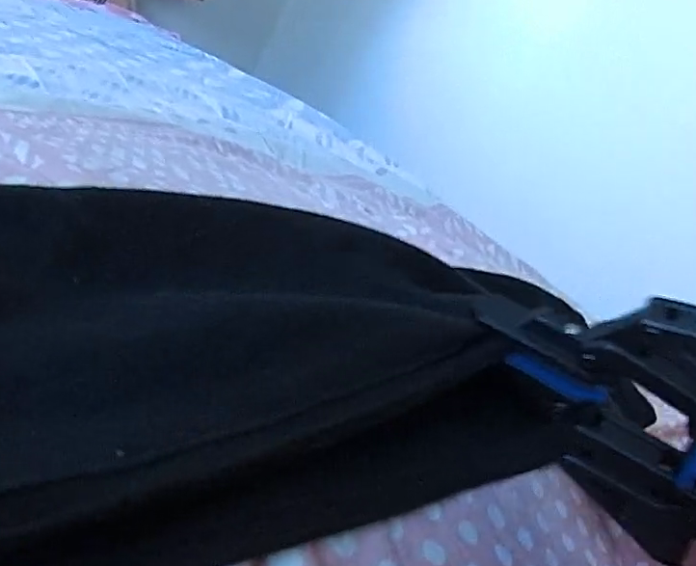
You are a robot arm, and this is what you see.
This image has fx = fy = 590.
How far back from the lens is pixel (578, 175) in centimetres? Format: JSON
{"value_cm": 149}

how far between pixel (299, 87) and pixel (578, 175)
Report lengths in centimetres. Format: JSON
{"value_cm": 107}

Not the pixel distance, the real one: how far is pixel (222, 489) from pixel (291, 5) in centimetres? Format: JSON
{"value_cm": 230}

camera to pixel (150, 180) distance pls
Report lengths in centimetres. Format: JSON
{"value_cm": 31}

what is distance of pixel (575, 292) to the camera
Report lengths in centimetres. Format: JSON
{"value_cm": 149}

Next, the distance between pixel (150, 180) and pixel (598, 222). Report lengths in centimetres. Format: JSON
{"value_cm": 138}

